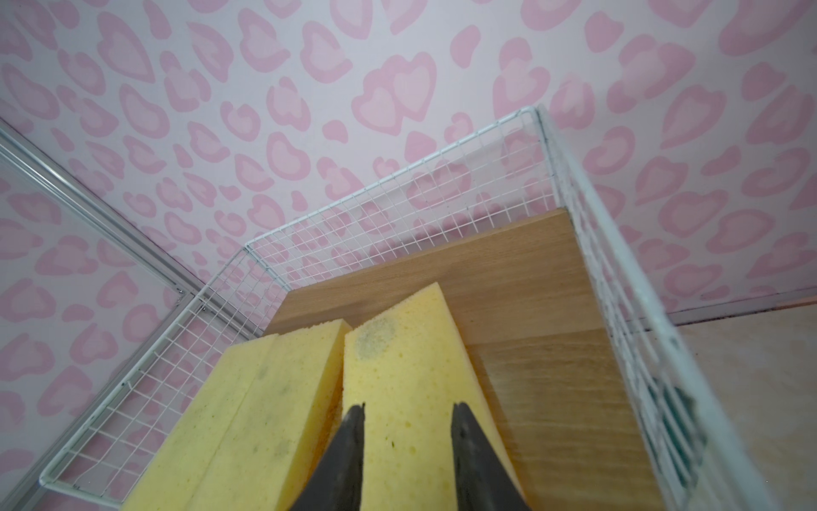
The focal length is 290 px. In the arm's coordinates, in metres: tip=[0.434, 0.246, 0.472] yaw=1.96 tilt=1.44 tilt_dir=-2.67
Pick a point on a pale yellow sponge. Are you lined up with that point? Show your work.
Pale yellow sponge: pixel (407, 364)
Where the gripper would land if it went straight down: (437, 448)
Gap right in the picture ≈ -0.014 m
Gap up in the picture ≈ 0.038 m
Picture right, in the arm's axes = (cos(yaw), sin(yaw)) = (cos(1.96), sin(1.96)) = (-0.379, 0.925)
Picture up, in the arm's axes = (-sin(yaw), cos(yaw)) = (-0.925, -0.379)
Move = gap right × picture right + gap up × picture up = -0.014 × (-0.379, 0.925) + 0.038 × (-0.925, -0.379) = (-0.030, -0.027) m
Target = tip + move = (0.434, 0.246) + (-0.030, -0.027) = (0.404, 0.219) m
Distance to move = √((-0.030)² + (-0.027)²) = 0.040 m
Lined up (within 0.02 m)? 0.040 ≥ 0.02, so no
